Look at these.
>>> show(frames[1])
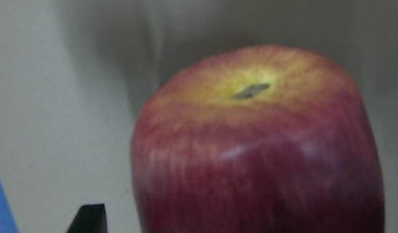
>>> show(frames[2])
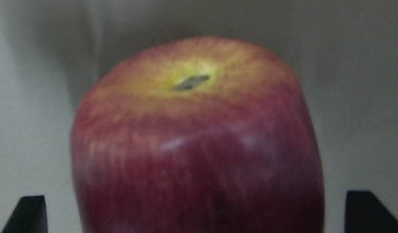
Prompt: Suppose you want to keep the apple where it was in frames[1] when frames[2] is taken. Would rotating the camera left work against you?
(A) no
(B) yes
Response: (A) no

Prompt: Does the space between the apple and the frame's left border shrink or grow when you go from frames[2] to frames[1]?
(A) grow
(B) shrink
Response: (A) grow

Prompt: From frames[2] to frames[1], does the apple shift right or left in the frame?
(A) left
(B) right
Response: (B) right

